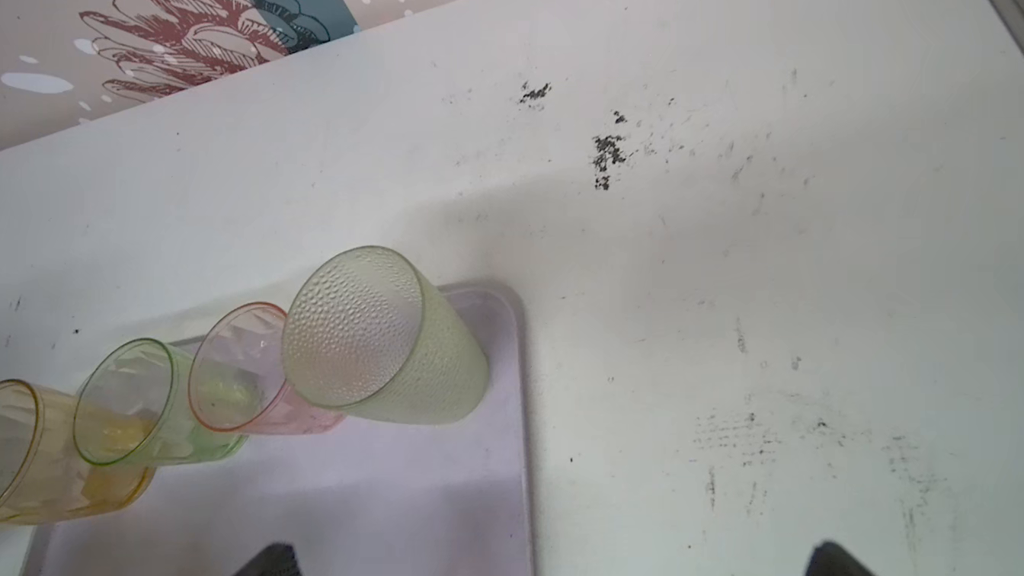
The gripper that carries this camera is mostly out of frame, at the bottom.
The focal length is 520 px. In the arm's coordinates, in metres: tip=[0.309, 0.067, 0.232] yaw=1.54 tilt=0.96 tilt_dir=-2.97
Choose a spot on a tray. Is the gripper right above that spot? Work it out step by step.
Tray: at (399, 506)
Spot straight below the gripper: (659, 553)
Offset right in the picture ≈ -0.160 m
Offset up in the picture ≈ 0.026 m
Picture right, in the arm's axes = (cos(yaw), sin(yaw)) = (cos(1.54), sin(1.54)) = (0.031, 1.000)
Picture up, in the arm's axes = (-sin(yaw), cos(yaw)) = (-1.000, 0.031)
Move = offset right · picture right + offset up · picture up = -0.160 · (0.031, 1.000) + 0.026 · (-1.000, 0.031) = (-0.031, -0.159) m
Goal = tip + move = (0.309, 0.067) + (-0.031, -0.159) = (0.278, -0.092) m
Length of the move = √((-0.031)² + (-0.159)²) = 0.162 m
Lined up (within 0.02 m)? 0.162 ≥ 0.02, so no
